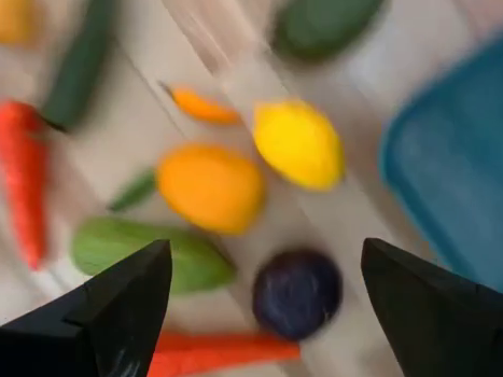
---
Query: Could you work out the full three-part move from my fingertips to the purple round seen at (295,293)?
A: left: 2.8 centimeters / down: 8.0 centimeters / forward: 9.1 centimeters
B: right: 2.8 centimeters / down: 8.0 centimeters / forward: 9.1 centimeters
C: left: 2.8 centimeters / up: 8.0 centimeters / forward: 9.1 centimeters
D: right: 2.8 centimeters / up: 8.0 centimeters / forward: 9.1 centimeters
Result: B
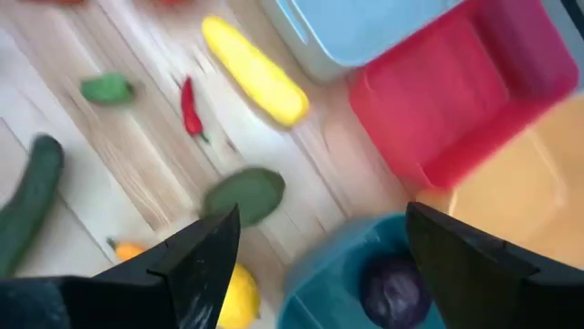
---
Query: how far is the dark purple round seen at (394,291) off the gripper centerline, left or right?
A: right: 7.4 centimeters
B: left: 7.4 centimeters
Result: A
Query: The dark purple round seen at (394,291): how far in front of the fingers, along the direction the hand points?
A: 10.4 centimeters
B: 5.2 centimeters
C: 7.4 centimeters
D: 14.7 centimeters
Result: A
